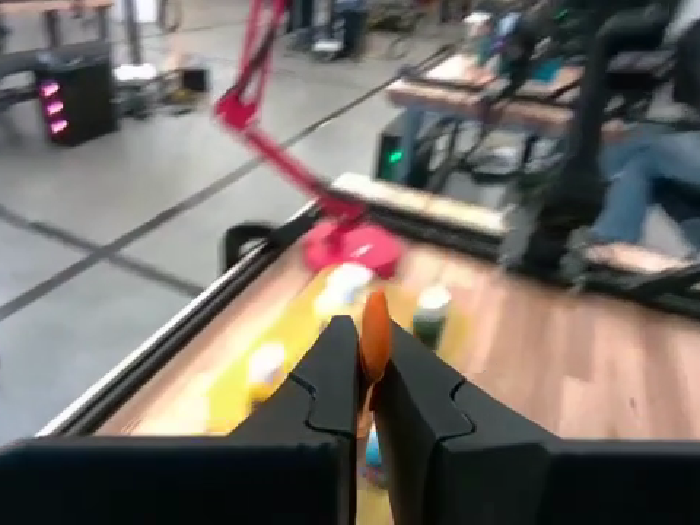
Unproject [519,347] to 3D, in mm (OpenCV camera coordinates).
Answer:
(209, 106, 595)

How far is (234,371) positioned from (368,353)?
37.4 cm

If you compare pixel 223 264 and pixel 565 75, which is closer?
pixel 223 264

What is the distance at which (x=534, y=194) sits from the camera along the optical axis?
70.3 cm

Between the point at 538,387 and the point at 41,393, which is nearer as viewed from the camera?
the point at 538,387

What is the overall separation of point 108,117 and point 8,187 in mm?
992

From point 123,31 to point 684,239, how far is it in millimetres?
4474

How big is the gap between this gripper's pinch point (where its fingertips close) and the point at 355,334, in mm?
14

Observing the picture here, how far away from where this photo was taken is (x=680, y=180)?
1902 mm

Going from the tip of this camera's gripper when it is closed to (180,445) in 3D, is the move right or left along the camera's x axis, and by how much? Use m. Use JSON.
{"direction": "left", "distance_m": 0.016}

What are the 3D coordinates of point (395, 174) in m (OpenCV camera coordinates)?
(0.178, -0.350, 1.893)

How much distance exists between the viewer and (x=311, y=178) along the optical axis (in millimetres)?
638

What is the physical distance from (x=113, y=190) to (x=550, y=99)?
2299 mm

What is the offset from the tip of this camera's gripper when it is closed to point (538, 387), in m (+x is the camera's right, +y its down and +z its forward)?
(0.209, 0.121, 0.434)

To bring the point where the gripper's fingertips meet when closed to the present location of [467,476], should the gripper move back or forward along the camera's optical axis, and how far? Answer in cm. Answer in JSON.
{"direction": "back", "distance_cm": 5.9}

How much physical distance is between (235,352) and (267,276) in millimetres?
155

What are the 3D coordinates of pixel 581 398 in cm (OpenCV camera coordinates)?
(25.6, 15.2, 53.6)

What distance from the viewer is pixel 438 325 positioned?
499mm

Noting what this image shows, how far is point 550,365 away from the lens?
1.890ft

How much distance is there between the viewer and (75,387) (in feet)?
4.853

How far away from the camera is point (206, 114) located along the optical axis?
384.7 centimetres

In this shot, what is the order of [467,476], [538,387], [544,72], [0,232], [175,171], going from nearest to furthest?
[467,476] → [538,387] → [544,72] → [0,232] → [175,171]

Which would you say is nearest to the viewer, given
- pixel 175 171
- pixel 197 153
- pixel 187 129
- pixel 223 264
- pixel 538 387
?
pixel 538 387

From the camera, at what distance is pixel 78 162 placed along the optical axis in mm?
2914

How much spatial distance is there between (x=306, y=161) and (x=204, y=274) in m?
1.438

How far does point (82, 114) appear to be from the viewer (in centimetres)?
311.2

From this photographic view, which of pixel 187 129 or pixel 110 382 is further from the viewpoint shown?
pixel 187 129
